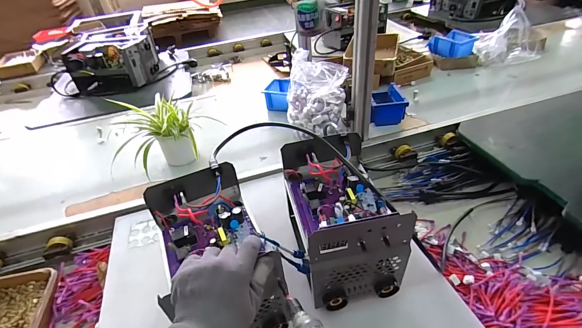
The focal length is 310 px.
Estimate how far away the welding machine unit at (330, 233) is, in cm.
52.7
